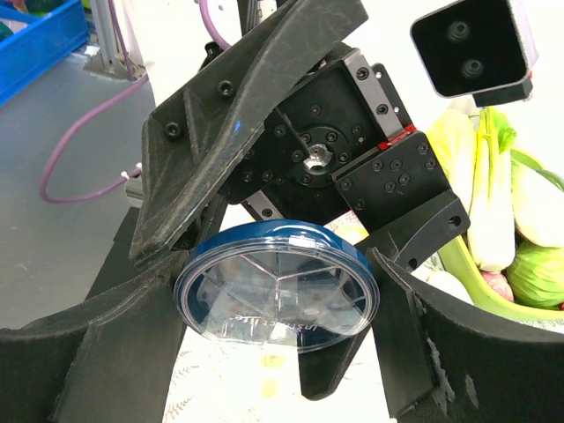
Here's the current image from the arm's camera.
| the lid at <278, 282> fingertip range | 3.1 centimetres |
